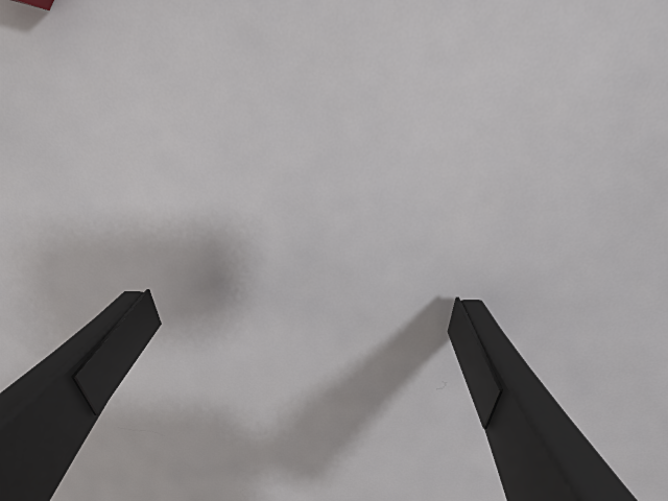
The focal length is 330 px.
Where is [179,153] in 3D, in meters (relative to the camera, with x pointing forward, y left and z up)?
(0.093, 0.044, 0.028)

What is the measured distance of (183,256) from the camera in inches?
4.17

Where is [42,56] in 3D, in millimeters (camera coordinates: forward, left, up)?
(88, 79, 52)

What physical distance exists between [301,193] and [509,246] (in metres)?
0.061

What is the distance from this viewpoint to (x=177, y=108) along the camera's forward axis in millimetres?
89

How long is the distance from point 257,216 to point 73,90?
0.060 metres

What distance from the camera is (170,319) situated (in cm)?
11.6

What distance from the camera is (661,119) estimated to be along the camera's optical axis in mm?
77

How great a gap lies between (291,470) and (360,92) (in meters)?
0.147

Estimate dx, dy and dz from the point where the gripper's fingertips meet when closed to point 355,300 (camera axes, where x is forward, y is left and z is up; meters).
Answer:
(0.006, -0.016, 0.002)

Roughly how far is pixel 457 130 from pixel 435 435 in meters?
0.107

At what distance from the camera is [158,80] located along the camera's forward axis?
8.7cm

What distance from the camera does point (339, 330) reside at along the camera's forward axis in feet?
0.359

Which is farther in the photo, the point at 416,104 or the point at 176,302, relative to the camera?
the point at 176,302

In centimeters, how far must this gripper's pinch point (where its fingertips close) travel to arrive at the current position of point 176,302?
4.7

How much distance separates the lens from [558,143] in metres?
0.081

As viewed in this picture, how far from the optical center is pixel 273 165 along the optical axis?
0.300ft

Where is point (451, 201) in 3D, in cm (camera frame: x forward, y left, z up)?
(9.0, -3.2, 1.3)

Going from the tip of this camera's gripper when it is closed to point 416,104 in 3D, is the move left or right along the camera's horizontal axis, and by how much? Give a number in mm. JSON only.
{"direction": "right", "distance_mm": 30}

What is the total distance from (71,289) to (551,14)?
0.162 m

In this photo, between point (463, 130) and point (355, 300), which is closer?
point (463, 130)

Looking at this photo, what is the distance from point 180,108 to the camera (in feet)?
0.291

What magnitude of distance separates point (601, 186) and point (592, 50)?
0.032 m

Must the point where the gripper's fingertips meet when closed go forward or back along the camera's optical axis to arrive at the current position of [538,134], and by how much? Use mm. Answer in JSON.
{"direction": "back", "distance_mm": 17}
